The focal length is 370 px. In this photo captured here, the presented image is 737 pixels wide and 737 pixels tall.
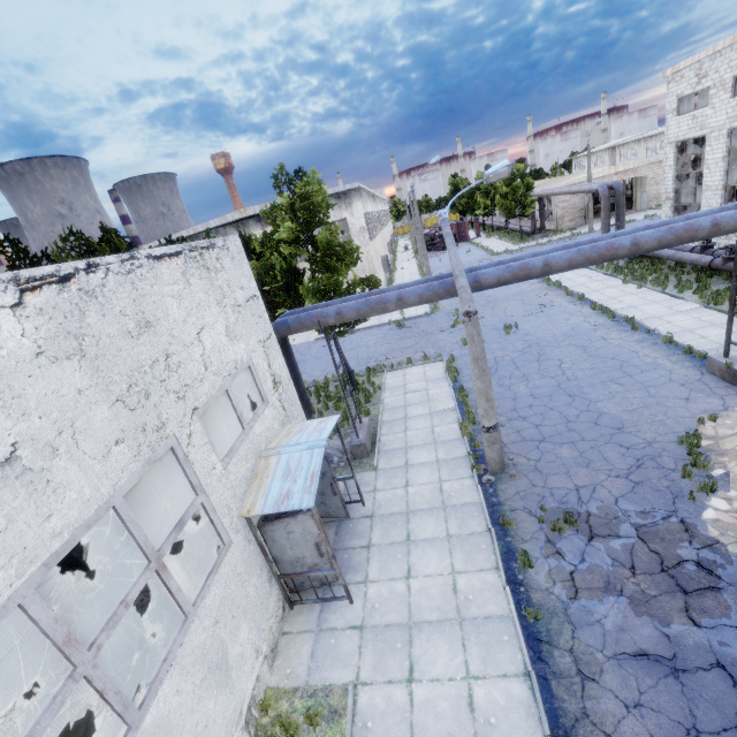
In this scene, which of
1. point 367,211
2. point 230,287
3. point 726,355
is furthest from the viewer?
point 367,211

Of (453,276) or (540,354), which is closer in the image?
(453,276)

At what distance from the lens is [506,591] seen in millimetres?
7441

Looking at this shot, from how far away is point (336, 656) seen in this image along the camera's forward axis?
23.7 ft

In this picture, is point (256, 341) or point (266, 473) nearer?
point (266, 473)

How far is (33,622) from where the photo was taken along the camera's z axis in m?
3.69

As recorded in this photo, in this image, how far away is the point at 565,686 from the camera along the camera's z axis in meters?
5.93

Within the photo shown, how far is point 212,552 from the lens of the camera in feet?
34.5

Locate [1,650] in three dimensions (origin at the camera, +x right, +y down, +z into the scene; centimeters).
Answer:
(-923, 709, 927)

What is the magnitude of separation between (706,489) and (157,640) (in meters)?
12.9

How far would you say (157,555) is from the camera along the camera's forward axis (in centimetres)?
525

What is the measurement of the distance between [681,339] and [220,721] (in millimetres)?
18712

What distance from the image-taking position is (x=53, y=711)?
3.67m

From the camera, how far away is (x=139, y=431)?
17.5ft

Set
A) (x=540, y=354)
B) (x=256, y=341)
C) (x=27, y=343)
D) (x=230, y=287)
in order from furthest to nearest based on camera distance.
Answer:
(x=540, y=354) → (x=256, y=341) → (x=230, y=287) → (x=27, y=343)

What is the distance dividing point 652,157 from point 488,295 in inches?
2192

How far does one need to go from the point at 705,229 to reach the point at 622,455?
6165mm

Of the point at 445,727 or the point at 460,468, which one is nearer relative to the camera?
the point at 445,727

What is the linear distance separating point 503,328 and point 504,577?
15020 mm

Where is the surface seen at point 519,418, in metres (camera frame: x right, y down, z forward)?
(5.24, 1.73, 12.76)

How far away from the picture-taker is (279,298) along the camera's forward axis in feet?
52.1

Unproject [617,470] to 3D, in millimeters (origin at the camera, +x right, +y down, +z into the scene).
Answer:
(6517, 2664, 9633)

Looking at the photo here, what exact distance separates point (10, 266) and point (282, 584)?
16.1 meters
